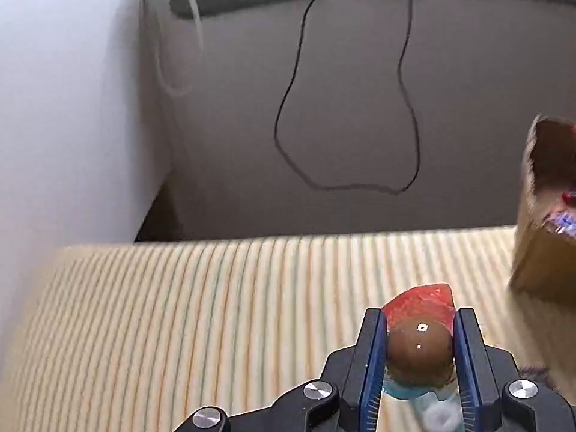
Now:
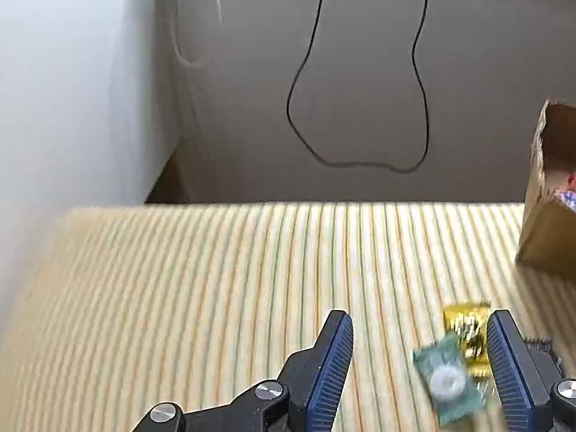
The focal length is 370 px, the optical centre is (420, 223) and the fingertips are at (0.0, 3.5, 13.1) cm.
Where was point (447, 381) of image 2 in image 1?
[442, 417]
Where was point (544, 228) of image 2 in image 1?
[536, 254]
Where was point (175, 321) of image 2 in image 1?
[169, 361]
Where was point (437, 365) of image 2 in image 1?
[431, 402]
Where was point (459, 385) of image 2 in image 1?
[453, 421]
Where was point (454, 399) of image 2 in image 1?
out of view
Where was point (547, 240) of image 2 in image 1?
[539, 266]
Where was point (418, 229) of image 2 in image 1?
[409, 259]
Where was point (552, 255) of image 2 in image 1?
[546, 281]
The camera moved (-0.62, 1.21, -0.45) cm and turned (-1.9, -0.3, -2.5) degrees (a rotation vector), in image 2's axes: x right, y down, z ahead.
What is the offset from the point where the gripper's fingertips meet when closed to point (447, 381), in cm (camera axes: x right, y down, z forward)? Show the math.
Same point in image 1: (442, 417)
Lens distortion: too large to triangulate
Depth ≈ 17.7 cm
Right of the camera ≈ 1.4 cm
Down from the camera ≈ 8.1 cm
From the fingertips = (right, down, depth) − fingertips = (1.4, 8.1, 17.7) − (0.0, 3.5, 13.1) = (1.4, 4.6, 4.6) cm
Between the fingers? no
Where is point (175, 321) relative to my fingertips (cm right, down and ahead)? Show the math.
Same point in image 1: (169, 361)
Lens distortion: too large to triangulate
Depth ≈ 17.6 cm
Right of the camera ≈ -14.3 cm
Down from the camera ≈ 5.7 cm
From the fingertips = (right, down, depth) − fingertips = (-14.3, 5.7, 17.6) − (0.0, 3.5, 13.1) = (-14.3, 2.2, 4.5) cm
Between the fingers? no
